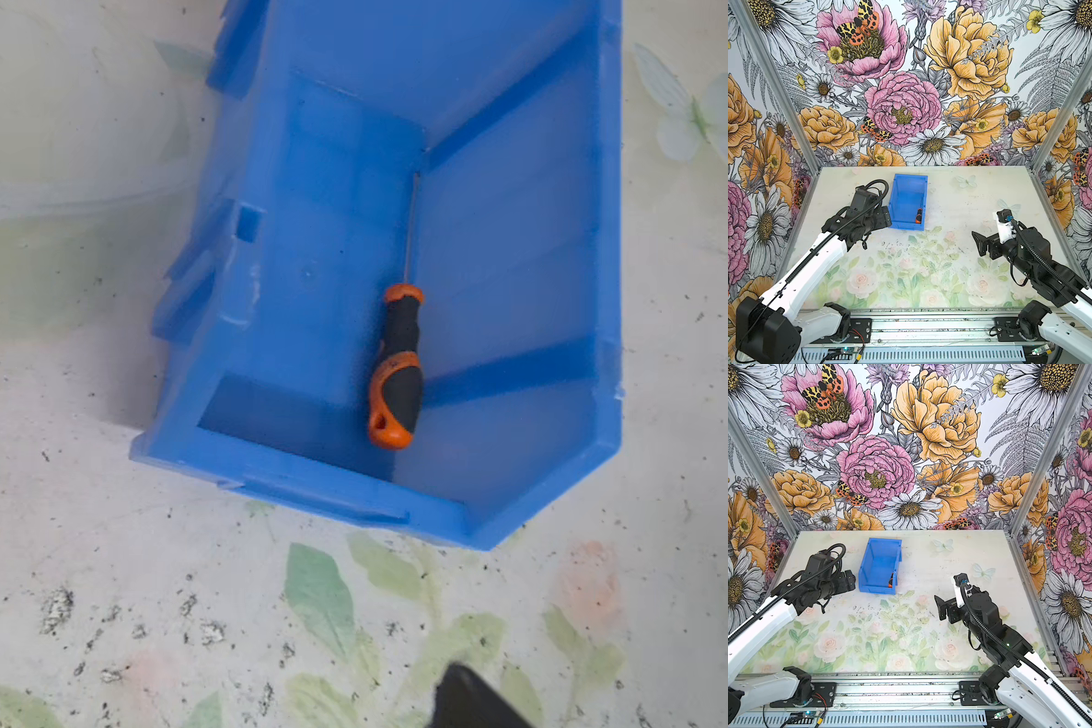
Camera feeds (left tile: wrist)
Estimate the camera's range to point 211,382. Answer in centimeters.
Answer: 19.9 centimeters.
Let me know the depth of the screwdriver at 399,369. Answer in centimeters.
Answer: 32.0 centimeters.
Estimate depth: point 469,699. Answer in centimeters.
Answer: 9.6 centimeters.
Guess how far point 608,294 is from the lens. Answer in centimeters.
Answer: 26.7 centimeters.
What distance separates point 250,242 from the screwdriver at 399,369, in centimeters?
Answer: 14.0 centimeters.
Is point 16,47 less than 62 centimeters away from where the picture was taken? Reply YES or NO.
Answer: YES.
